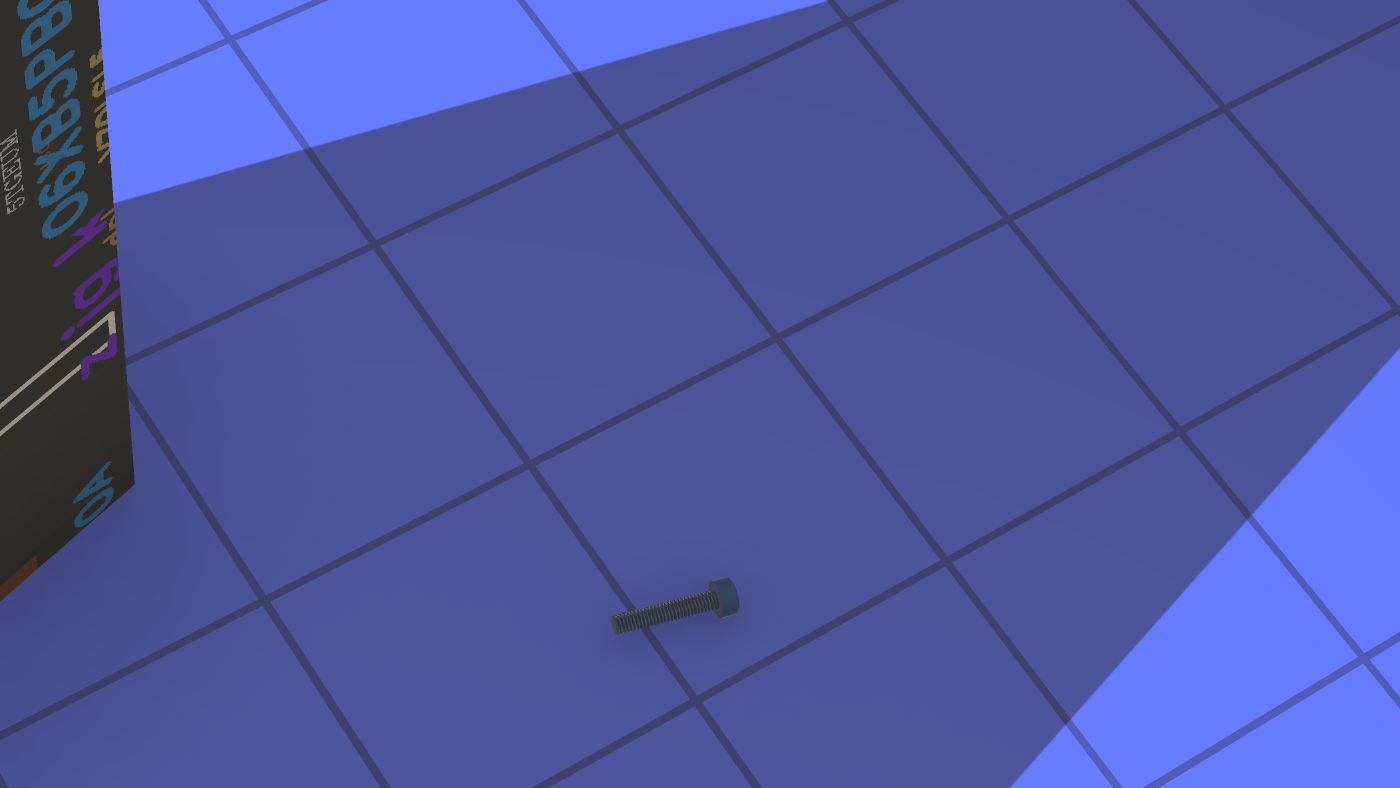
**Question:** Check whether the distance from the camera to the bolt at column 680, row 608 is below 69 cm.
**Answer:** yes

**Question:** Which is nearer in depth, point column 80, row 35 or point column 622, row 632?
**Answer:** Looking at point column 80, row 35 and point column 622, row 632, what sits nearer the lens is point column 80, row 35.

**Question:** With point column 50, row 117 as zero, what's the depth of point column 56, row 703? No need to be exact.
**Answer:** The depth gap between point column 50, row 117 and the farther point column 56, row 703 is 7 cm.

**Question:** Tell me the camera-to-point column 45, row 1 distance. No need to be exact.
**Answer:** Seen from the camera, point column 45, row 1 lies at a depth of 36 cm.

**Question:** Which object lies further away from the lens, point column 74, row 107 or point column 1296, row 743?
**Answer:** Of the pair point column 74, row 107 and point column 1296, row 743, the one farther out is point column 1296, row 743.

